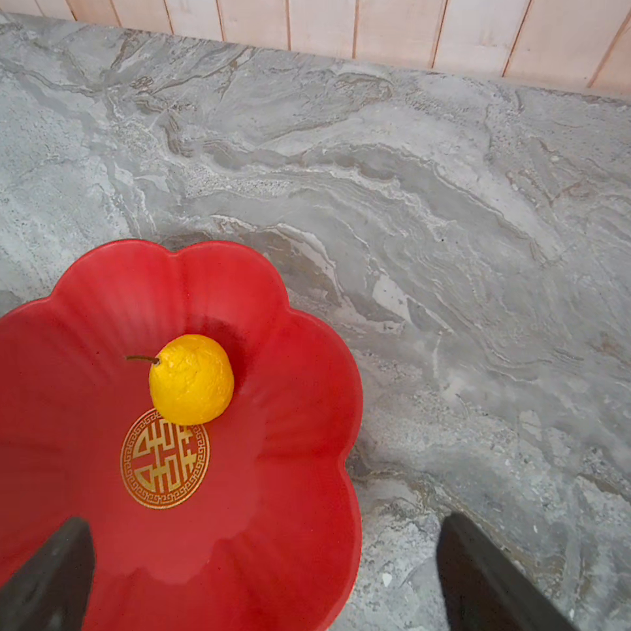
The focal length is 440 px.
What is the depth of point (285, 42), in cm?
46.2
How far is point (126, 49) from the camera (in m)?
0.472
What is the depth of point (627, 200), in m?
0.317
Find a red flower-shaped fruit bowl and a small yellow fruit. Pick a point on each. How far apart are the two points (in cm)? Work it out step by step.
Red flower-shaped fruit bowl: at (219, 507), depth: about 26.7 cm
Small yellow fruit: at (189, 377), depth: about 25.4 cm
Gap in the image plane: about 7.9 cm
Depth gap = 26.7 - 25.4 = 1.3 cm
Straight-line distance = sqrt(gap in the image plane^2 + depth gap^2) = sqrt(7.9^2 + 1.3^2) = 8.0 cm
